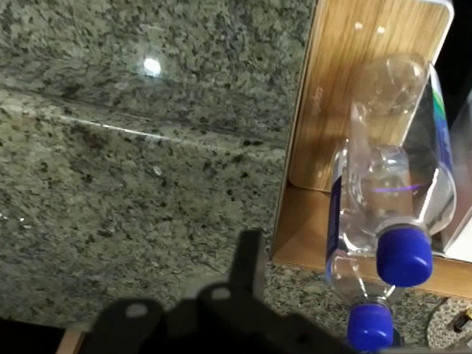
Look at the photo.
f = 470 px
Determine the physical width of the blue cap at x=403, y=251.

31 mm

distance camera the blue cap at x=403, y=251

259 mm

